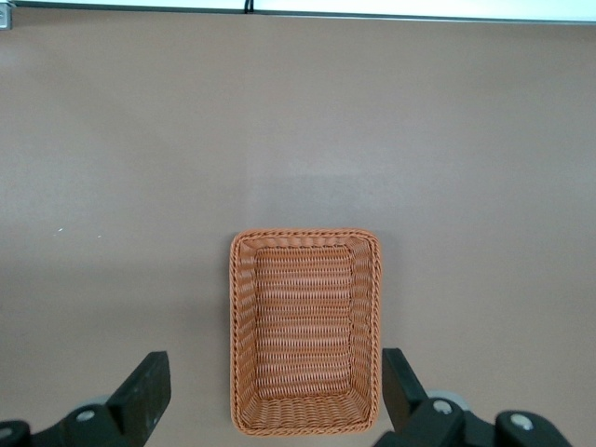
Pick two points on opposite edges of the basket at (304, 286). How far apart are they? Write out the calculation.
True size ≈ 24.1 cm
Edges: (231, 332), (379, 331)
Apparent size = √((379 - 231)² + (332 - 331)²) = 148 px
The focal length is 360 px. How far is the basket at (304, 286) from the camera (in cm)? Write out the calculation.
Distance from the camera = focal length · true size / apparent size = 360 · 24.1 / 148 = 58.6 cm
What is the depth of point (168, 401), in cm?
14.6
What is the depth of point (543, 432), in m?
0.091
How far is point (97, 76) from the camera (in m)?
0.618
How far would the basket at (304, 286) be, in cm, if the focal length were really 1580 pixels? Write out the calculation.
Distance from the camera = focal length · true size / apparent size = 1580 · 24.1 / 148 = 257.3 cm
